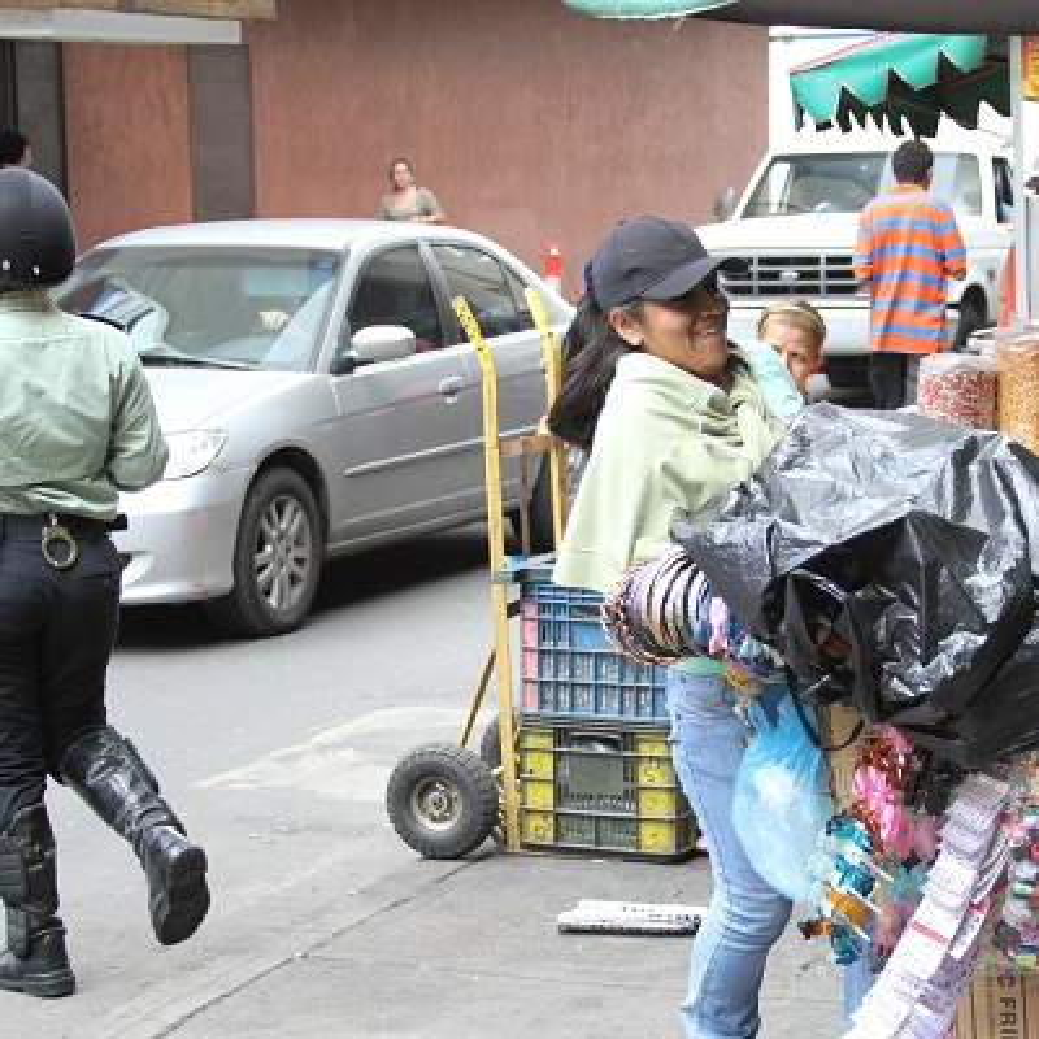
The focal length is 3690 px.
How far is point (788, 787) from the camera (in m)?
6.354
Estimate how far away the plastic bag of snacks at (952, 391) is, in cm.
754.7
